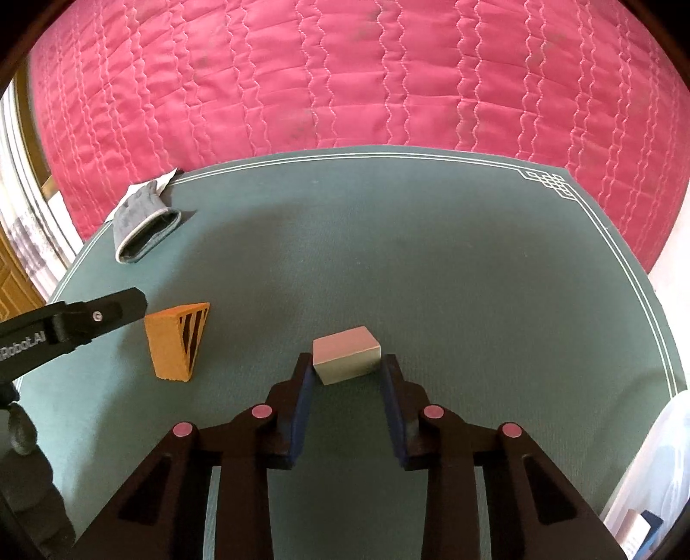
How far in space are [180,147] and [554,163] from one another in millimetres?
608

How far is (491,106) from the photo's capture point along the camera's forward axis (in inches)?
9.99

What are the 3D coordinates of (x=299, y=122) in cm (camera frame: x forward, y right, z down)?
(31.2, -6.3, -23.3)

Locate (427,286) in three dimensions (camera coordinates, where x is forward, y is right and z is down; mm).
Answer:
(162, 51, -3)

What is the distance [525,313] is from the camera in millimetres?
140

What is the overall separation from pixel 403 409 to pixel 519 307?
0.115 meters

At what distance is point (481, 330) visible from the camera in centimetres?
13.8

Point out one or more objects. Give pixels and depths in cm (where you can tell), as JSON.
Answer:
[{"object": "red quilted bedspread", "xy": [346, 87], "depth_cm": 27.1}, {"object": "pale beige block", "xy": [347, 356], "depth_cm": 11.4}, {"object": "clear plastic bowl", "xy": [654, 496]}]

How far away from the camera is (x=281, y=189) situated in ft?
0.859

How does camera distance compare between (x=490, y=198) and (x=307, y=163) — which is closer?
(x=490, y=198)

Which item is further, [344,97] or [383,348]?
[344,97]

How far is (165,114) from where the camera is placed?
0.286 metres

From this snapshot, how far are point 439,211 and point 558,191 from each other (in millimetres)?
191

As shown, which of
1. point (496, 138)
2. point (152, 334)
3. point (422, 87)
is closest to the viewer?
point (152, 334)

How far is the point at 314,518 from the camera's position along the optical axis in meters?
0.085

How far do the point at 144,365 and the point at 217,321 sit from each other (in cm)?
6.7

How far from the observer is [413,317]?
0.488ft

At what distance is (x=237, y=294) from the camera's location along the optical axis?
173 millimetres
